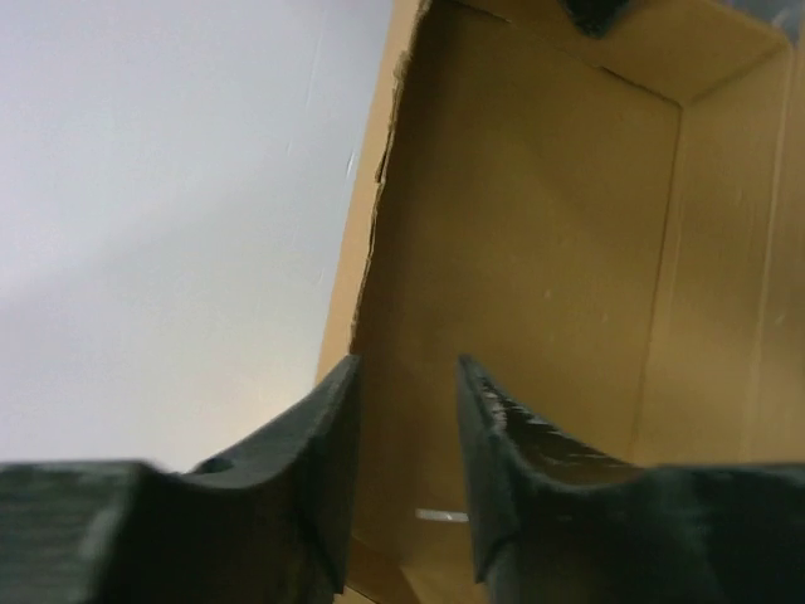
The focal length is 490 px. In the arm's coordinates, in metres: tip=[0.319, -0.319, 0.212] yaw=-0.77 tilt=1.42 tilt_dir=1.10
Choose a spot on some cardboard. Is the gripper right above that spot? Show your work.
Cardboard: at (652, 147)
Going straight down, the gripper lands at: (764, 404)
Gap right in the picture ~ -0.015 m
Gap up in the picture ~ 0.152 m
Picture right, in the arm's axes = (cos(yaw), sin(yaw)) = (cos(-0.77), sin(-0.77)) = (0.718, -0.696)
Picture up, in the arm's axes = (-sin(yaw), cos(yaw)) = (0.696, 0.718)
Move = gap right * picture right + gap up * picture up = -0.015 * (0.718, -0.696) + 0.152 * (0.696, 0.718) = (0.095, 0.120) m
New position = tip + move = (0.319, -0.319) + (0.095, 0.120) = (0.414, -0.199) m
Distance to move = sqrt(0.095**2 + 0.120**2) = 0.153 m
Lined up (within 0.02 m)? 0.153 >= 0.02, so no
